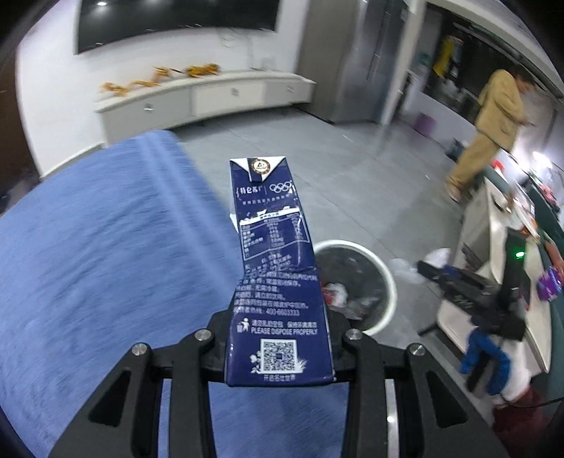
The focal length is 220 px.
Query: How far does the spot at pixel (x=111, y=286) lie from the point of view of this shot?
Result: ~17 cm
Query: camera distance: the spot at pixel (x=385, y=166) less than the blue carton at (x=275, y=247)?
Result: no
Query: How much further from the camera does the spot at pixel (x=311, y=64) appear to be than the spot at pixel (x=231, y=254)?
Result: ~135 cm
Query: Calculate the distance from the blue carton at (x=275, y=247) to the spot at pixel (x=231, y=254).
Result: ~13 cm
